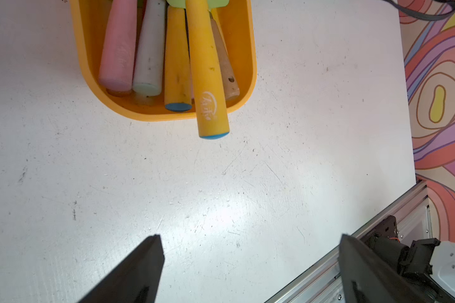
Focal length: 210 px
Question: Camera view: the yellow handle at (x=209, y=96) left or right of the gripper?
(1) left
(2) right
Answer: (1) left

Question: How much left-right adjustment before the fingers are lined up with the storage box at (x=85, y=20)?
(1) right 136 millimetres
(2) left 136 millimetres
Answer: (2) left 136 millimetres

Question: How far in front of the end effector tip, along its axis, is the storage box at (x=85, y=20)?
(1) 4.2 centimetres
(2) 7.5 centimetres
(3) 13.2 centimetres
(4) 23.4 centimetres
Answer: (3) 13.2 centimetres

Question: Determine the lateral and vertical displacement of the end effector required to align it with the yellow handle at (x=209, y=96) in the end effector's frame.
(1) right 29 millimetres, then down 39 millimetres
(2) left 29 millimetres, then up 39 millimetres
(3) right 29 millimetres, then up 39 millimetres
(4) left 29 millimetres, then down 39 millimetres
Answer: (2) left 29 millimetres, then up 39 millimetres

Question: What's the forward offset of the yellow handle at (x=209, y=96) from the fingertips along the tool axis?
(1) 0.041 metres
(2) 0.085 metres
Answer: (2) 0.085 metres

